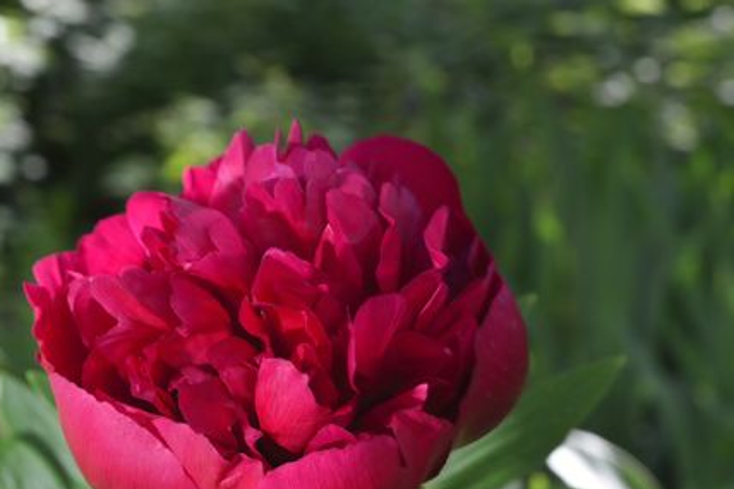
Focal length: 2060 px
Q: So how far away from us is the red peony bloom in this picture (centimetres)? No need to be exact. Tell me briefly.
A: Approximately 46 centimeters.
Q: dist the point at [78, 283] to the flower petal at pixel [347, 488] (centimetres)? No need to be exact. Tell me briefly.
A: Straight line: 8 centimeters.
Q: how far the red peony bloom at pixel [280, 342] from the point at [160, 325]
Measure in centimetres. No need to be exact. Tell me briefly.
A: Estimated: 3 centimeters.
